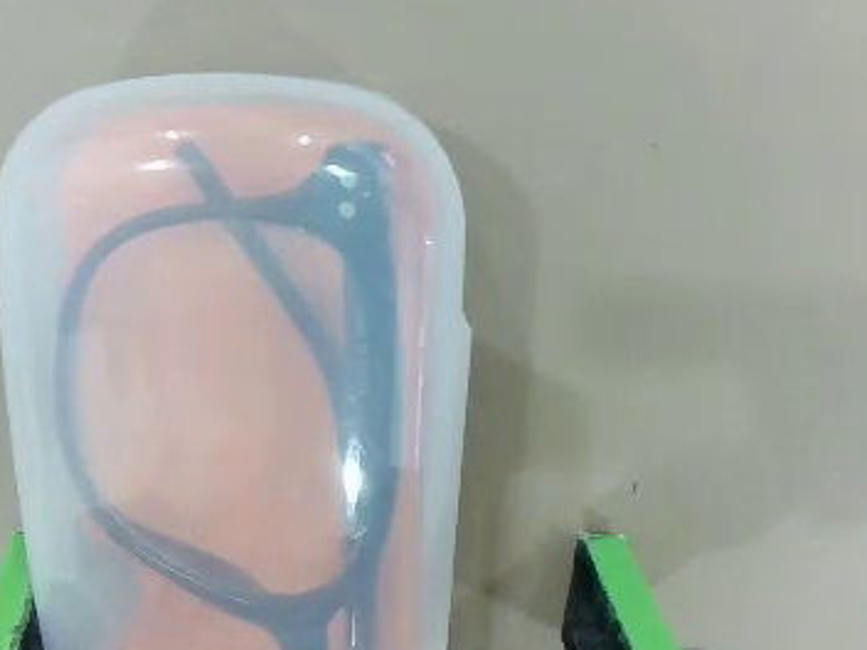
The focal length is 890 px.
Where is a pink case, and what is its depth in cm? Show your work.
Position in the image: (227, 358)
Opposite edges: (18, 493), (459, 454)
Size in the image = √((459 − 18)² + (493 − 454)²) = 443 px
True size ≈ 6.2 cm
Depth = focal length × true size ÷ size in the image = 890 × 6.2 ÷ 443 = 12.5 cm
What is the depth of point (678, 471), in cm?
14.5
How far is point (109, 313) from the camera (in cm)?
11.2
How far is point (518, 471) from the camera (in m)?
0.144
